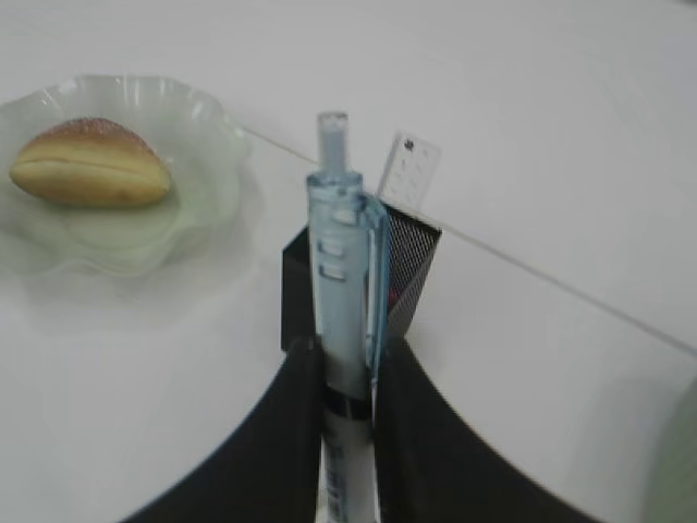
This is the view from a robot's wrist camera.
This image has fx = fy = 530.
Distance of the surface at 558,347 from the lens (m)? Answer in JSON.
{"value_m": 0.417}
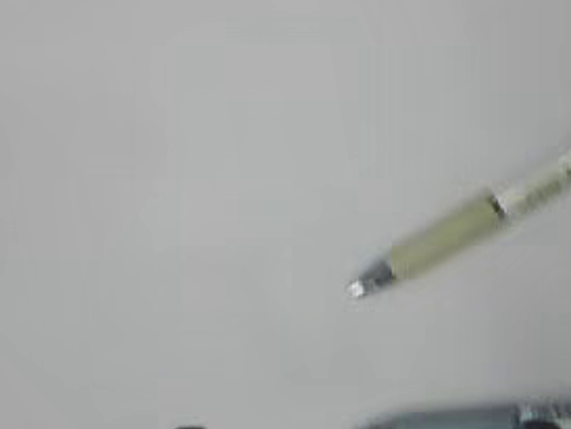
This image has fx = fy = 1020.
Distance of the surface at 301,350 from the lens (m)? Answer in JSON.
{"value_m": 0.342}
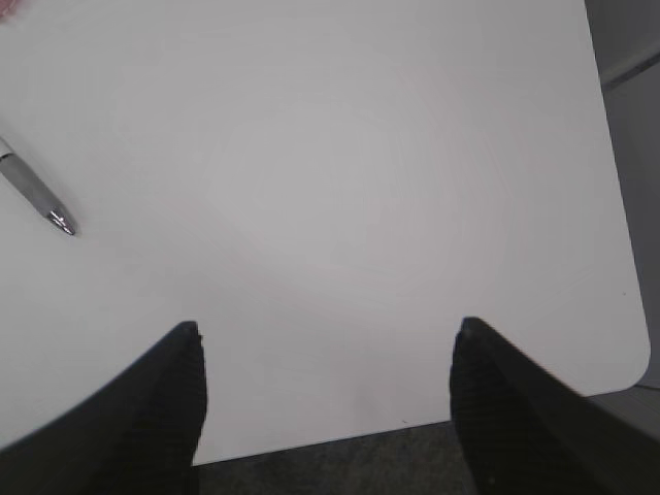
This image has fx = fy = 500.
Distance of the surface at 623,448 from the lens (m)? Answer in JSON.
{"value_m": 0.069}
